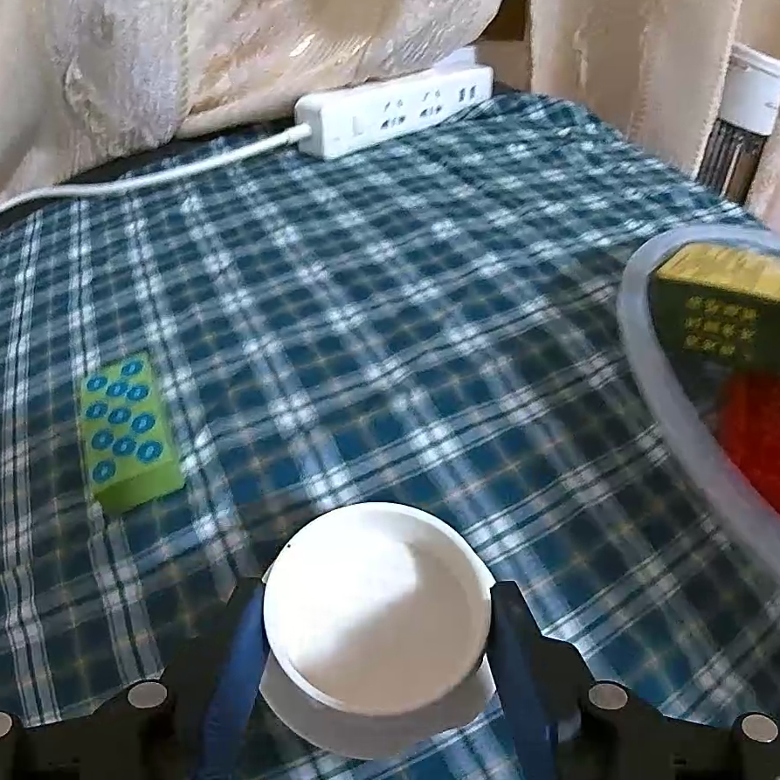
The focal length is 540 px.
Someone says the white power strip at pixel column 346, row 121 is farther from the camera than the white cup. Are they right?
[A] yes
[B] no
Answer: A
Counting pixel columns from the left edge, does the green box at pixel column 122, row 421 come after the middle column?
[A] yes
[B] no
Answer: B
